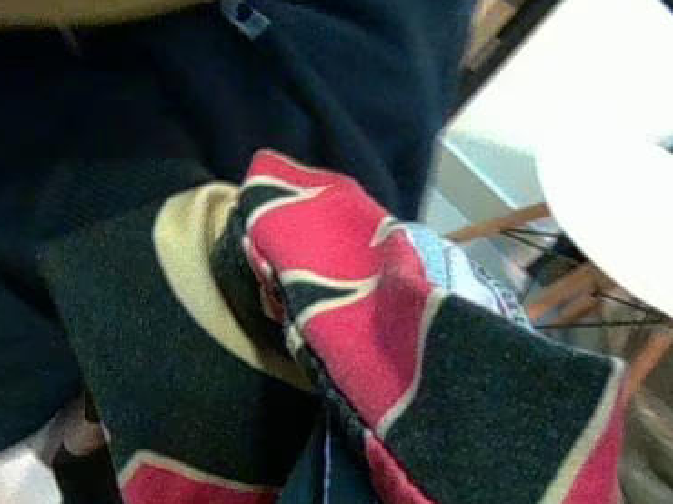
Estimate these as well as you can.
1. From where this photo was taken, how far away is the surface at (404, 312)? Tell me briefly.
The surface at (404, 312) lies at roughly 0.078 m from the camera.
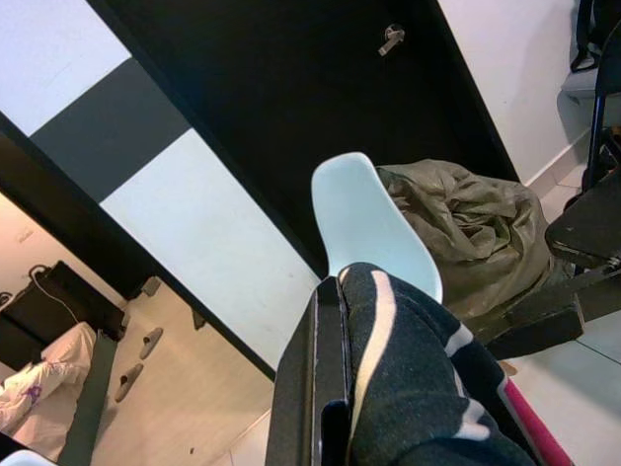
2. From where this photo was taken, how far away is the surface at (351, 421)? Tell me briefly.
The surface at (351, 421) lies at roughly 0.066 m from the camera.
